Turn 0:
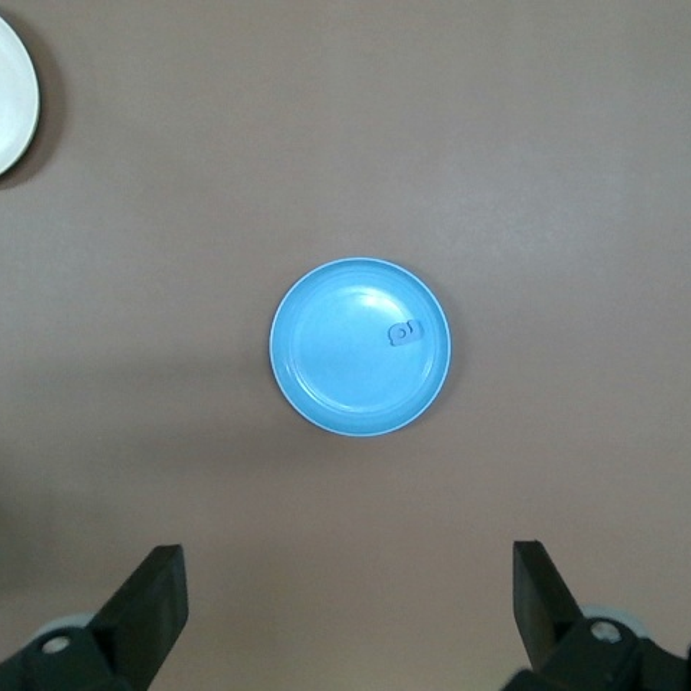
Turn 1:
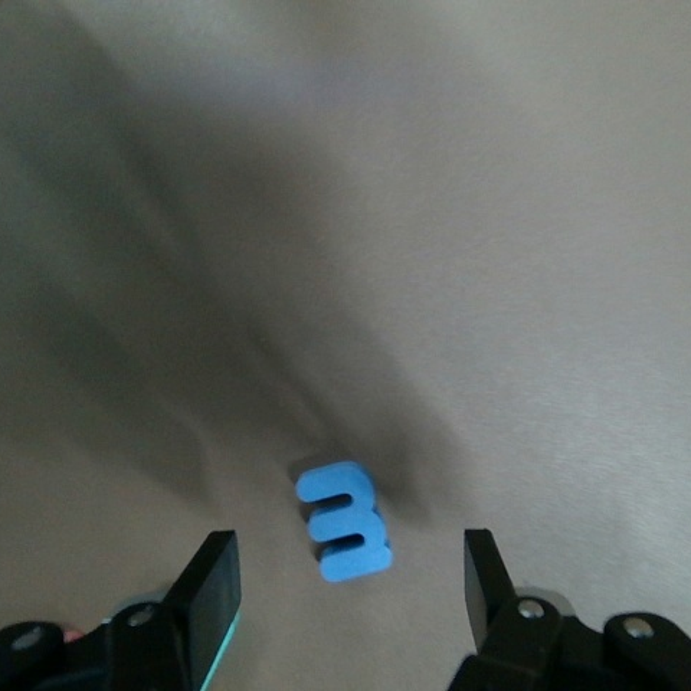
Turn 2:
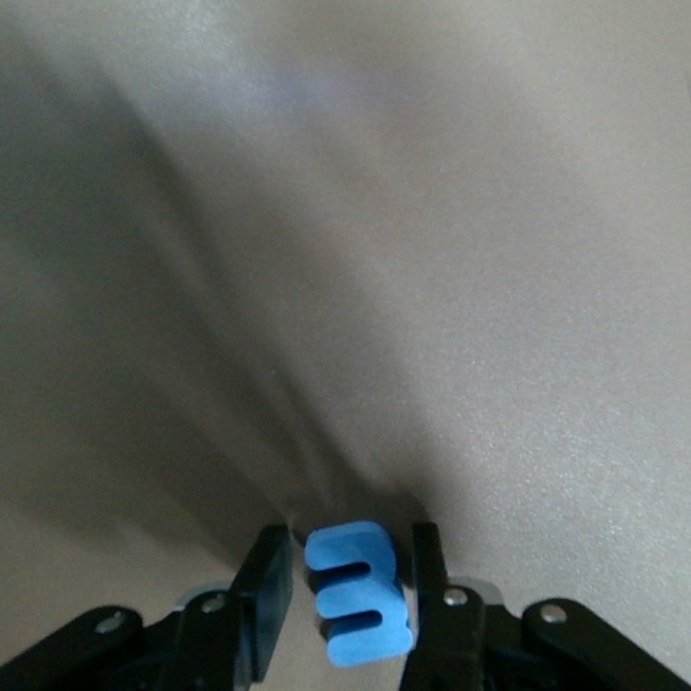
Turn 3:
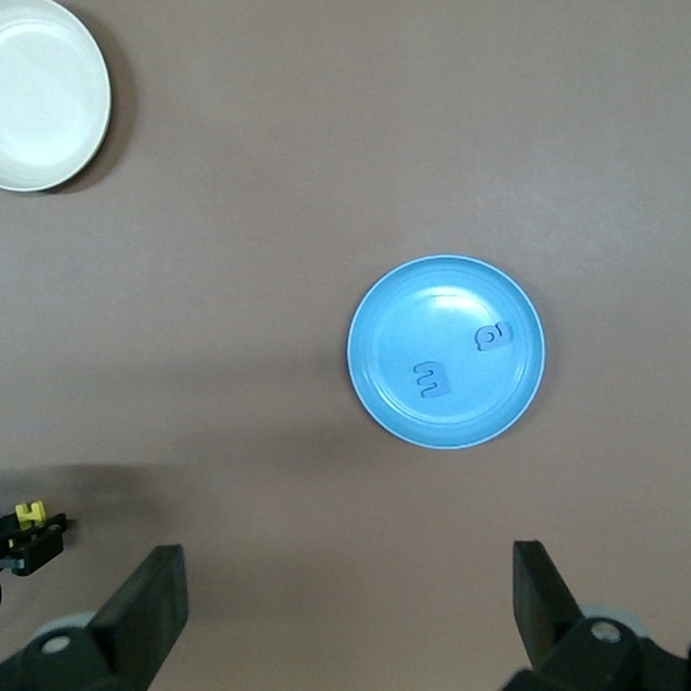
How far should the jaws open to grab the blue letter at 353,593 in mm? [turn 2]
24

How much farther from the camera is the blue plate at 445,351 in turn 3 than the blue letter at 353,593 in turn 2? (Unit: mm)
426

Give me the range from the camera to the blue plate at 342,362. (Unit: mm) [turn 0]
628

